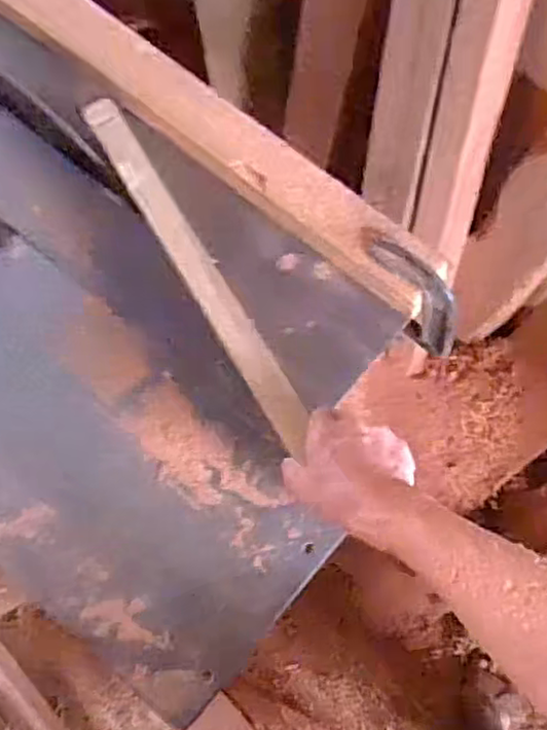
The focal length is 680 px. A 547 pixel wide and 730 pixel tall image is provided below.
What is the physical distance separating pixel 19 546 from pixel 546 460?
77.7 cm

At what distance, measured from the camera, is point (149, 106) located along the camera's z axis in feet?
2.538

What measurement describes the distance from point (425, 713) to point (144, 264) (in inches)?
36.10

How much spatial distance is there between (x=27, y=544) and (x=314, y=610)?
2.363ft

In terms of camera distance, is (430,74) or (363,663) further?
(363,663)

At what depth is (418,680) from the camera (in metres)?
1.156

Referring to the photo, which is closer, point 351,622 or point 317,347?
point 317,347

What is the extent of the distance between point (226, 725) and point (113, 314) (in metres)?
0.809

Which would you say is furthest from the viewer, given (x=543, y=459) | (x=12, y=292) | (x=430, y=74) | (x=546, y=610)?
(x=543, y=459)

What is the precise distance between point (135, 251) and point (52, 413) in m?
0.187

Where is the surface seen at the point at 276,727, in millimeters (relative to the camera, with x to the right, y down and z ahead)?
(2, 667, 1146)

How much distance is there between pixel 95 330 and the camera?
73.8 centimetres

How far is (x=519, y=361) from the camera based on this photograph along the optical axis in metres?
1.033

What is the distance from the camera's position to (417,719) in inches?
44.47

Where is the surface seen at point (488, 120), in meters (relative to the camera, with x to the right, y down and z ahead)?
(0.260, -0.275, 0.874)

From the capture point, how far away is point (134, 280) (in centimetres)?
75.5

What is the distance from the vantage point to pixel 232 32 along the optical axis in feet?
3.993

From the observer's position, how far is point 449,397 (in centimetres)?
108.0

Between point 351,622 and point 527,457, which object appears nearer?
point 527,457

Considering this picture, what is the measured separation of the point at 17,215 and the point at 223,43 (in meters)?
0.583

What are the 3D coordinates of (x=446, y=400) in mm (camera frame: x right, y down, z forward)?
(279, 64, 1083)

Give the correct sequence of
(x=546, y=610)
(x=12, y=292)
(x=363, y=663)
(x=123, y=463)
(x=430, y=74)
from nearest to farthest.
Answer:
(x=546, y=610) < (x=123, y=463) < (x=12, y=292) < (x=430, y=74) < (x=363, y=663)

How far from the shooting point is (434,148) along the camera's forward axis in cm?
87.7
